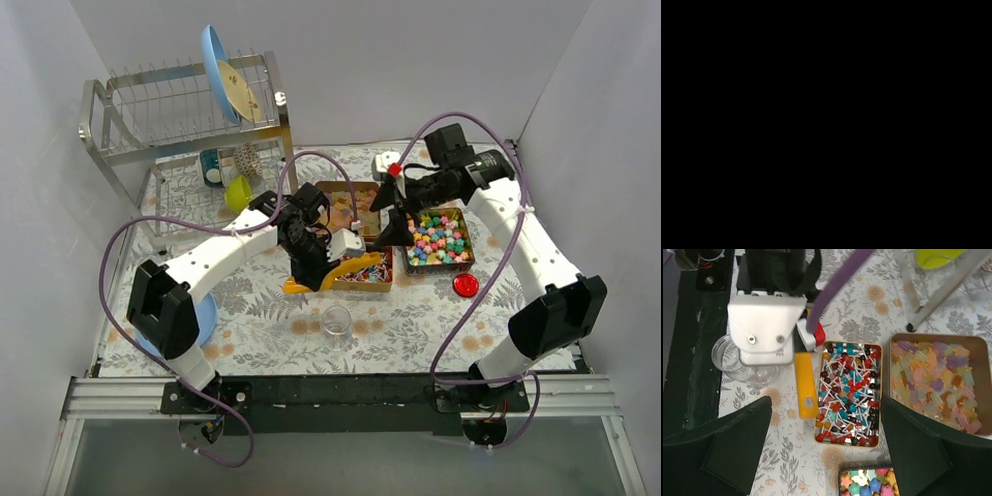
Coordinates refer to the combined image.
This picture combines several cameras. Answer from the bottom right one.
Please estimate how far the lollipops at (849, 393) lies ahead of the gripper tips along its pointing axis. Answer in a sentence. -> The remaining forward travel before the fingers are even with the lollipops at (849, 393) is 14.7 centimeters.
